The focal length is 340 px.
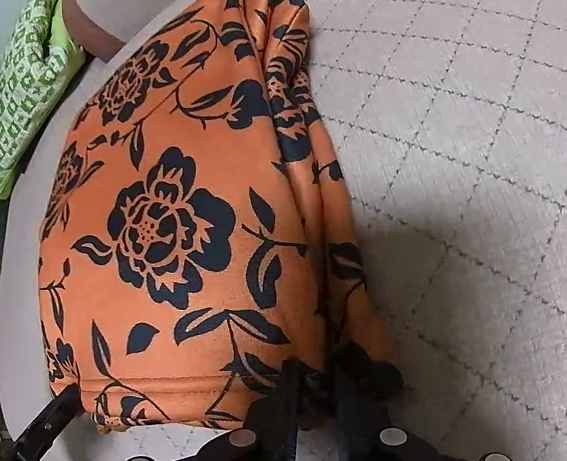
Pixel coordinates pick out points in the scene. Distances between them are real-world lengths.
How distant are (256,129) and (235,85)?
0.110 feet

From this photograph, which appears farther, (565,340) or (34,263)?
(34,263)

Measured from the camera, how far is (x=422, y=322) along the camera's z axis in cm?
11.0

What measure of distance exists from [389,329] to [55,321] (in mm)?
198

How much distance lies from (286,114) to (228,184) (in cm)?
4.3

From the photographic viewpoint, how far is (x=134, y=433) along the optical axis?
18.7 centimetres

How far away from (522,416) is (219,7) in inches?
10.50

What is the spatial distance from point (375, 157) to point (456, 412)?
0.107m

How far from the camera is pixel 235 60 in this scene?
0.534ft

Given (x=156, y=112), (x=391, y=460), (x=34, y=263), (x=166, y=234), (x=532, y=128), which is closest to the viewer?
(x=391, y=460)

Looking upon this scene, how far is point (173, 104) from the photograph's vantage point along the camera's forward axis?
175 millimetres

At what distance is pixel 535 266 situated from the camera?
0.092 metres

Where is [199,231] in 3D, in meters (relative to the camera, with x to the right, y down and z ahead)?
(-0.034, 0.000, 0.137)

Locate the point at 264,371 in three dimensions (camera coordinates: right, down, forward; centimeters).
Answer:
(-0.7, 4.8, 11.0)

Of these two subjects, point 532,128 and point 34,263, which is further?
point 34,263

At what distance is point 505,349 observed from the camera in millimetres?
90

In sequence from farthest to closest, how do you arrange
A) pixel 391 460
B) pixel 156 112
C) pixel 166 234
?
pixel 156 112 > pixel 166 234 > pixel 391 460

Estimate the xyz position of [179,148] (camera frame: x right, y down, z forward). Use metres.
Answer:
(-0.051, -0.041, 0.159)

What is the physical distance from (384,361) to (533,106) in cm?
12.1

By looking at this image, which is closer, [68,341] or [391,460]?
[391,460]

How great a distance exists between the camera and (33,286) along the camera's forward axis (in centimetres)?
40.7

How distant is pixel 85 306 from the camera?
16.4 cm

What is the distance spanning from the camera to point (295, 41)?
0.581 feet
